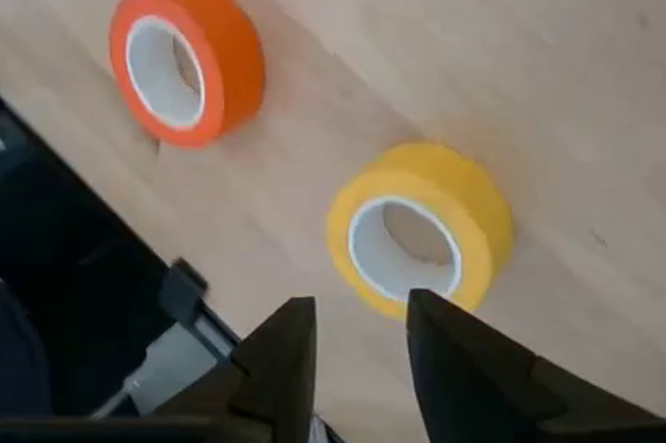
If this camera image were flipped horizontally twice, which side of the orange roll located at (x=184, y=11) would the yellow roll located at (x=426, y=179) be on: left or right?
right
From the camera's view, which side of the yellow roll located at (x=426, y=179) should I push, right or left, to slide it away from the orange roll located at (x=184, y=11)?
left
